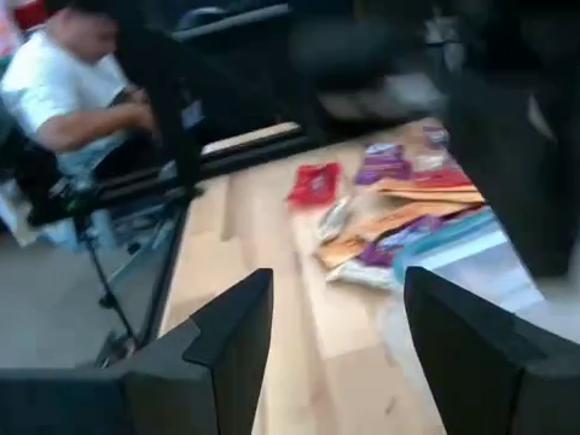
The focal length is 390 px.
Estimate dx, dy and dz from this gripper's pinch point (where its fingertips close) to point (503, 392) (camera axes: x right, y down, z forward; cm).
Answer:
(2.0, 1.0, -4.6)

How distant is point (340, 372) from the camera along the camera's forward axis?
272 millimetres

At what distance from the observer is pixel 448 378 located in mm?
80

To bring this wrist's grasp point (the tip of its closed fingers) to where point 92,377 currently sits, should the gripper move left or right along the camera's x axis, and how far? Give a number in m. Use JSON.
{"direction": "left", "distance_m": 0.032}

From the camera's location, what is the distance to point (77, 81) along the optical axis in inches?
49.33

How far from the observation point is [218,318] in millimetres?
74

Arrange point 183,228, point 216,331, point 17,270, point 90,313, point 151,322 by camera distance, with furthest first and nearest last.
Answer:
point 17,270
point 90,313
point 183,228
point 151,322
point 216,331

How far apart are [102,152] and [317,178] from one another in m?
1.00

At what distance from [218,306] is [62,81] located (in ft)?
4.59

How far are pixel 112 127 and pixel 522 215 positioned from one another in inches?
50.72

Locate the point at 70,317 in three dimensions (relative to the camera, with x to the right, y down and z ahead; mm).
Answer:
(-937, 427, 1703)

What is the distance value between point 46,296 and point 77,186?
4.969ft

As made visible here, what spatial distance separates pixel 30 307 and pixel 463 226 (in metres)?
2.07

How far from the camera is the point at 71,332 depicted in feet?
5.29

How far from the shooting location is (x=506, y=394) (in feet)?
0.20

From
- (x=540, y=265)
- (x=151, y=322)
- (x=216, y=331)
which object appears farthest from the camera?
(x=151, y=322)

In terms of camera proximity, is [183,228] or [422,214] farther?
[183,228]

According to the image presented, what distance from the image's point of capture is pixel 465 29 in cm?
14.3

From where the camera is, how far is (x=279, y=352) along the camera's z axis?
0.30 meters

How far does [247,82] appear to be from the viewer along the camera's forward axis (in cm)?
59.4

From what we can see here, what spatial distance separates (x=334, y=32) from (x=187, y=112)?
47.9cm

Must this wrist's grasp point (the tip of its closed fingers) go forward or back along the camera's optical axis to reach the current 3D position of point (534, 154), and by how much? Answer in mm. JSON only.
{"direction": "forward", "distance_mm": 31}

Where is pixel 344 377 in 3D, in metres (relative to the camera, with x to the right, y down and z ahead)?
(0.038, 0.110, 0.267)

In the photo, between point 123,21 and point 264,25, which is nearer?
point 123,21

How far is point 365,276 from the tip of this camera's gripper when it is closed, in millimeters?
241

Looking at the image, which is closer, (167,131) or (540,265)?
(540,265)

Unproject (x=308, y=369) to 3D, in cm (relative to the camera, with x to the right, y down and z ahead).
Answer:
(1.4, 10.9, 28.3)
